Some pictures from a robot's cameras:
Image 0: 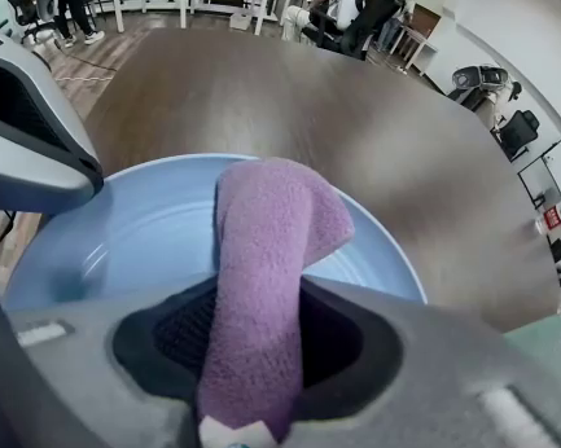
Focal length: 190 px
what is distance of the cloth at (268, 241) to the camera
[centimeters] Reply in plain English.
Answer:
Maybe 9.5 cm.
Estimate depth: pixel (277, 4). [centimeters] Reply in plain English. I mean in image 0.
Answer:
Maybe 206.2 cm.
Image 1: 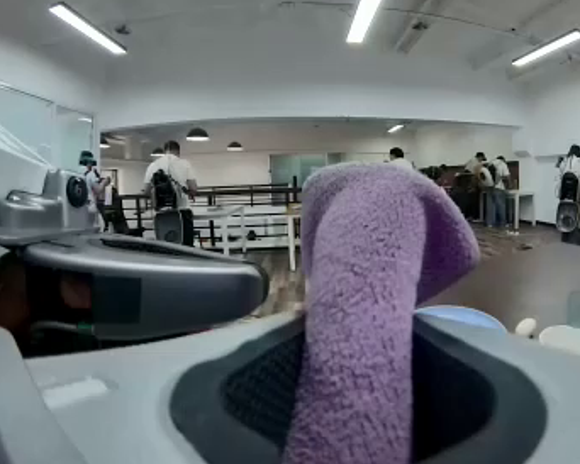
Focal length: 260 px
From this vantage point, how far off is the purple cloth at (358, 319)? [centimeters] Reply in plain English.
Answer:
8.3 cm, roughly.
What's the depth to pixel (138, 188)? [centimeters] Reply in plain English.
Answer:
It's roughly 562.7 cm from the lens.
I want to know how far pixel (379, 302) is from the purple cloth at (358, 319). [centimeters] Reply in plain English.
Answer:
Close to 0.9 cm.
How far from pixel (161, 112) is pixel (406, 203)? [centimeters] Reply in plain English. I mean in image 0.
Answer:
Around 27.6 cm.
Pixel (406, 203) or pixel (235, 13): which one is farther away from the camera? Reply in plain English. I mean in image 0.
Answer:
Pixel (235, 13) is further.
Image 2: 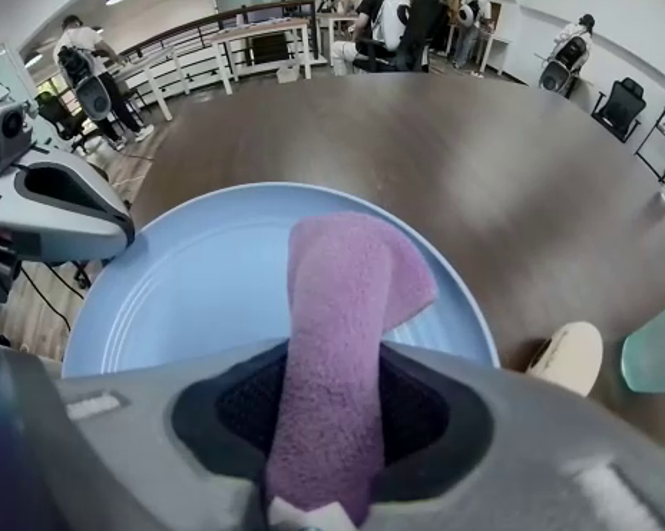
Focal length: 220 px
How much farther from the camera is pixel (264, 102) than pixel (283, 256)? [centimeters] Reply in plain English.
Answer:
Around 14.5 cm deeper.
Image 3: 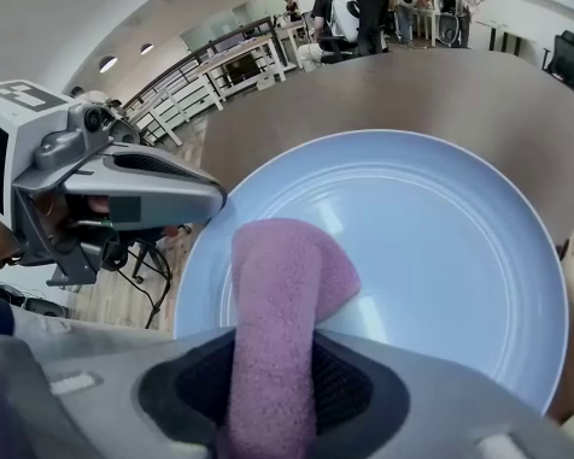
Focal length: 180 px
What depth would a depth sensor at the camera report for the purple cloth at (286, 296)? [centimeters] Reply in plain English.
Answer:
That's 8.7 cm.
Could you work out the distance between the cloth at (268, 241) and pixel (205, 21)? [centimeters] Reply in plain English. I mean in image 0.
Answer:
Approximately 337.6 cm.
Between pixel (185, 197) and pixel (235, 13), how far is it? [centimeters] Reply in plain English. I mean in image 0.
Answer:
It comes to 351.5 cm.
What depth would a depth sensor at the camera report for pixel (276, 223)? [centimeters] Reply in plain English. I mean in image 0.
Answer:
About 9.9 cm.
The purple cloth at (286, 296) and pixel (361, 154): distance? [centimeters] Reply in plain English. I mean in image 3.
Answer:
Straight line: 12.6 cm.
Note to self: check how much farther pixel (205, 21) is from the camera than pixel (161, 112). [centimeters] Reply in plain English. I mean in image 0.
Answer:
I'd say 153.5 cm.
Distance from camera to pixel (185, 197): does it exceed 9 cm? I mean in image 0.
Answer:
Yep.
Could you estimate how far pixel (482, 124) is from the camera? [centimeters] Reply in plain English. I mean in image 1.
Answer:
I'd say 400.8 cm.
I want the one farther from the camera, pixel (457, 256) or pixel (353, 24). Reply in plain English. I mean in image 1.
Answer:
My answer is pixel (353, 24).
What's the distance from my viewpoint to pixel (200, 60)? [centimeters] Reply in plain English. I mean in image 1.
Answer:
Approximately 386.3 cm.
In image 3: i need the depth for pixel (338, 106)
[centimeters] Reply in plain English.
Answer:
I'd estimate 24.0 cm.
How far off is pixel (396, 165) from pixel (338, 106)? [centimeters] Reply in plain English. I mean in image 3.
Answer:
About 16.8 cm apart.
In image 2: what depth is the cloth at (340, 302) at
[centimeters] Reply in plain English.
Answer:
The depth is 9.1 cm.
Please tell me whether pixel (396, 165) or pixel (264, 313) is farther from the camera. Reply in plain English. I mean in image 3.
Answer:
Pixel (396, 165), it's more distant.
